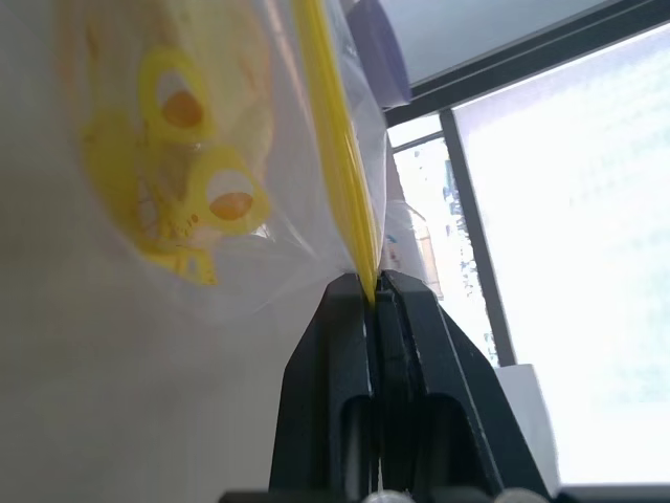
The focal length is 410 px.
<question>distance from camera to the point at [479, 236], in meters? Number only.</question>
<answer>0.927</answer>
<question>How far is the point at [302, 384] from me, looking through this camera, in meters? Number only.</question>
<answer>0.063</answer>
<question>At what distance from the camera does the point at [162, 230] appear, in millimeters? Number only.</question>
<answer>140</answer>
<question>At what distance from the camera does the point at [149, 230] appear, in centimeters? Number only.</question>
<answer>13.9</answer>
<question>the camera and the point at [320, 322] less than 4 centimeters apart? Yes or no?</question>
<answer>No.</answer>
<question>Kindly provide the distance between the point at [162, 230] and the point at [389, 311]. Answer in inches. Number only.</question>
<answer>3.8</answer>
